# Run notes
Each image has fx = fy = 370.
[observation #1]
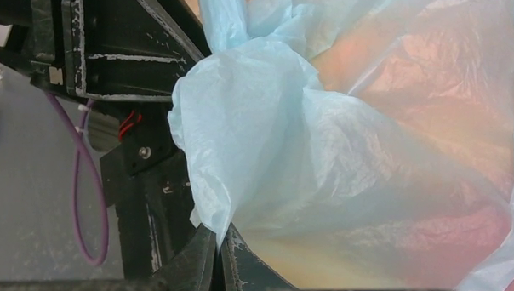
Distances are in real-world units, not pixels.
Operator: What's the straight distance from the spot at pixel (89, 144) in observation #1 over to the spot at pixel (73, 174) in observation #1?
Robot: Approximately 43 millimetres
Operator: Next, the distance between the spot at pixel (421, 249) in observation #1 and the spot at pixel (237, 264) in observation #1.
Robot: Approximately 139 millimetres
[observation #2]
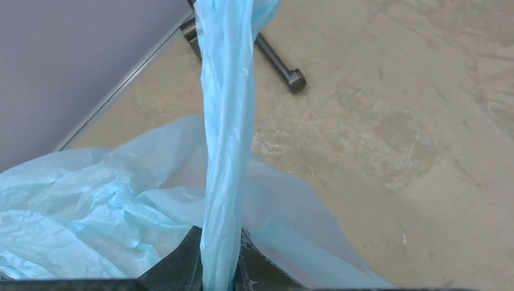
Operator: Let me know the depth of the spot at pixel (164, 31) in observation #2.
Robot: Approximately 626 millimetres
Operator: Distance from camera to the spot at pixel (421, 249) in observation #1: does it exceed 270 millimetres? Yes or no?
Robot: No
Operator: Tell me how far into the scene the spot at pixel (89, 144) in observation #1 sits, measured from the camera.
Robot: Approximately 451 millimetres
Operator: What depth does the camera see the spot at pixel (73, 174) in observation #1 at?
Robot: Approximately 448 millimetres
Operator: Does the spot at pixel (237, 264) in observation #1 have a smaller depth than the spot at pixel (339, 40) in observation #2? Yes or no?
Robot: Yes
